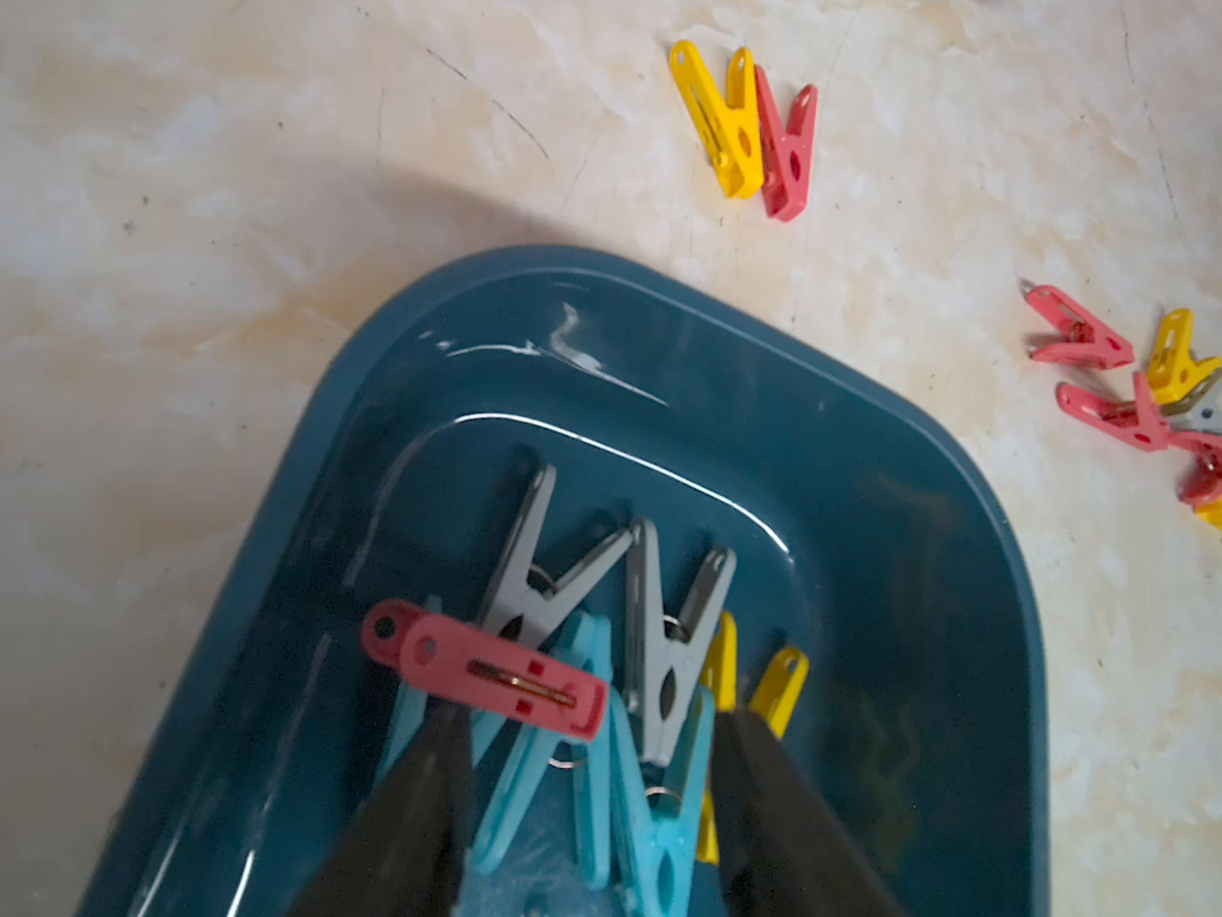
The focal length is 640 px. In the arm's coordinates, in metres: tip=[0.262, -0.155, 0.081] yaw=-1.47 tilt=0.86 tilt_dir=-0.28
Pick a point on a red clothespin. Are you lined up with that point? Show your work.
Red clothespin: at (460, 663)
Going straight down, the gripper lands at: (511, 710)
Error right in the image ≈ -0.012 m
Error up in the image ≈ 0.008 m
Image right, in the arm's axes = (cos(yaw), sin(yaw)) = (cos(-1.47), sin(-1.47)) = (0.101, -0.995)
Image up, in the arm's axes = (-sin(yaw), cos(yaw)) = (0.995, 0.101)
Move = error right × image right + error up × image up = -0.012 × (0.101, -0.995) + 0.008 × (0.995, 0.101) = (0.007, 0.013) m
Target = tip + move = (0.262, -0.155) + (0.007, 0.013) = (0.269, -0.142) m
Distance to move = √(0.007² + 0.013²) = 0.015 m
Lined up (within 0.02 m)? 0.015 < 0.02, so yes
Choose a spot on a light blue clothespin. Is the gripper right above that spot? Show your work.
Light blue clothespin: at (574, 643)
Going straight down, the gripper lands at: (511, 710)
Error right in the image ≈ 0.021 m
Error up in the image ≈ 0.010 m
Image right, in the arm's axes = (cos(yaw), sin(yaw)) = (cos(-1.47), sin(-1.47)) = (0.101, -0.995)
Image up, in the arm's axes = (-sin(yaw), cos(yaw)) = (0.995, 0.101)
Move = error right × image right + error up × image up = 0.021 × (0.101, -0.995) + 0.010 × (0.995, 0.101) = (0.012, -0.020) m
Target = tip + move = (0.262, -0.155) + (0.012, -0.020) = (0.274, -0.175) m
Distance to move = √(0.012² + (-0.020)²) = 0.023 m
Lined up (within 0.02 m)? 0.023 ≥ 0.02, so no
